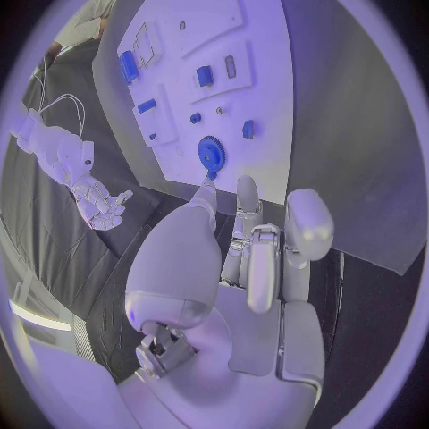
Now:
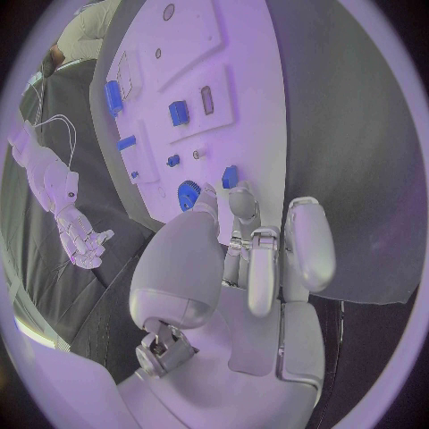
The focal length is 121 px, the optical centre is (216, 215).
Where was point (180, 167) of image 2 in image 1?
[201, 124]
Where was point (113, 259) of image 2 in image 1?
[123, 230]
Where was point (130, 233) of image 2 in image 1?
[139, 204]
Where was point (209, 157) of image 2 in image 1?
[230, 113]
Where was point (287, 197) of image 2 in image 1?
[294, 147]
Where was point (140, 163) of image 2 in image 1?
[159, 124]
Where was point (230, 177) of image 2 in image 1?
[249, 128]
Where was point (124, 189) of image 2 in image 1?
[136, 156]
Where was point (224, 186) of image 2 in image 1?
[244, 135]
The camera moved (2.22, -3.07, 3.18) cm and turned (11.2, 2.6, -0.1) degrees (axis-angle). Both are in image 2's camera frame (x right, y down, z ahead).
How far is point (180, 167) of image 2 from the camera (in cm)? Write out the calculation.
In image 1: (201, 124)
Lens distortion: too large to triangulate
Depth by eye ≈ 18.8 cm
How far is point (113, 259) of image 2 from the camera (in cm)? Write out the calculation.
In image 1: (123, 230)
Lens distortion: too large to triangulate
Depth by eye ≈ 88.6 cm
